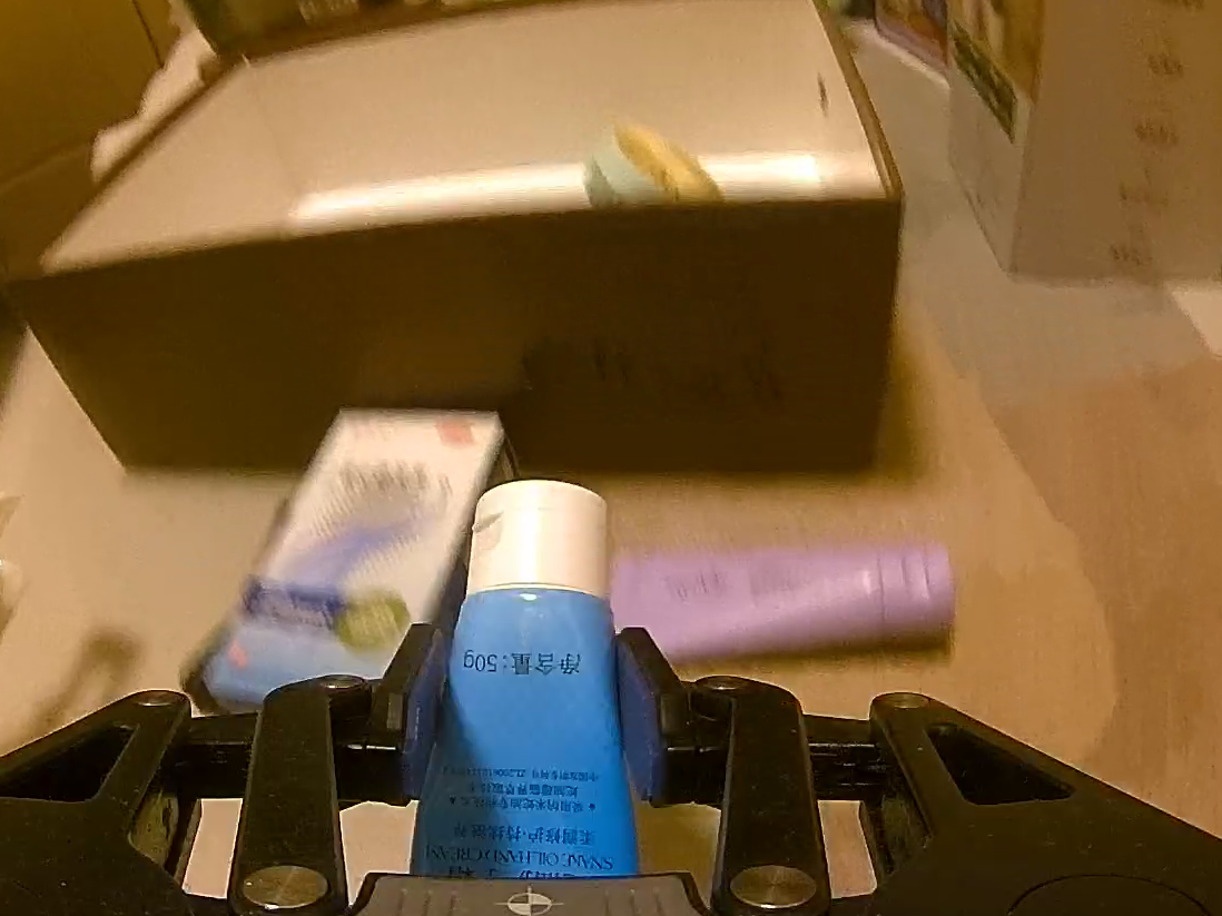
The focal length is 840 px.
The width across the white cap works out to 0.9 in.
